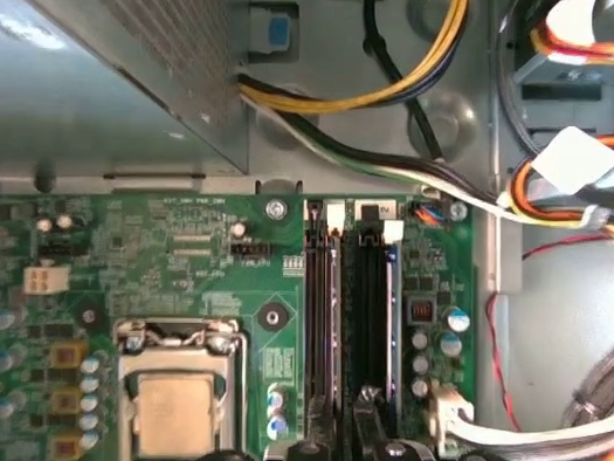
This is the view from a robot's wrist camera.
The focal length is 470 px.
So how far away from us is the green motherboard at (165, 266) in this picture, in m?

About 0.190 m

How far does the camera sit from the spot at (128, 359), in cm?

About 18.5 cm

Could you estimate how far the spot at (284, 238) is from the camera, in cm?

About 18.8 cm

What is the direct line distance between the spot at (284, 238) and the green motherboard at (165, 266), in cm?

About 5.0 cm

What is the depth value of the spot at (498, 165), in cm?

About 19.2 cm

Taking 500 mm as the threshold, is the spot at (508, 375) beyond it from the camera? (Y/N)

N

